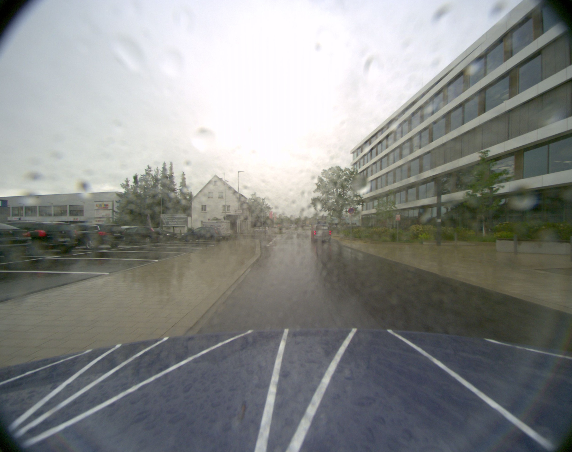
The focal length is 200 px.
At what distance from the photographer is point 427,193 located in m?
34.7

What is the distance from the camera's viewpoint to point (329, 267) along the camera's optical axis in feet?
26.5

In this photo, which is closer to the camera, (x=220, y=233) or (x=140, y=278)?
(x=140, y=278)

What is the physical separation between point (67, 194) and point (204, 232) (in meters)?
67.0

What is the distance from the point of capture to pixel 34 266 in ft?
25.3

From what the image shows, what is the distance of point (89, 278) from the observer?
623 centimetres

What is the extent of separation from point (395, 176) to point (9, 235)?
49707 mm

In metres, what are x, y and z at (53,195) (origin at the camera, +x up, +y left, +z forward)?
(9.53, 67.65, 58.28)

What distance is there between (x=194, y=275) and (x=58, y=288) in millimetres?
3236

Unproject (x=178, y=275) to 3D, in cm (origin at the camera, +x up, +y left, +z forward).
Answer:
(-161, 369, 681)

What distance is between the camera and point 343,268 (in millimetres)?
8027

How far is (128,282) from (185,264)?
119 inches

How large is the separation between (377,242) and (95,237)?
19.8 meters

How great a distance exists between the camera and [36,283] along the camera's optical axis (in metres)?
5.57

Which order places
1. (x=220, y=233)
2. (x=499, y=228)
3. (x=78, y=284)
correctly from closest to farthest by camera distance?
(x=78, y=284) < (x=499, y=228) < (x=220, y=233)

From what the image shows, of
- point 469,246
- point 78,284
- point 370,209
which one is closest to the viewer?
point 78,284

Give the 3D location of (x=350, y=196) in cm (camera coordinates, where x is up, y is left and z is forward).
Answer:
(673, -1370, 4330)

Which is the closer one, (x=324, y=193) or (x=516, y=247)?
(x=516, y=247)

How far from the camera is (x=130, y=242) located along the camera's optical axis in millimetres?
18499

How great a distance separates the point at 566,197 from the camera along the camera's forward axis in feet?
59.2

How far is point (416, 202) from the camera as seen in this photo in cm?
3694

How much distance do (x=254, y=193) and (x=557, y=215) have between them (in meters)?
71.8
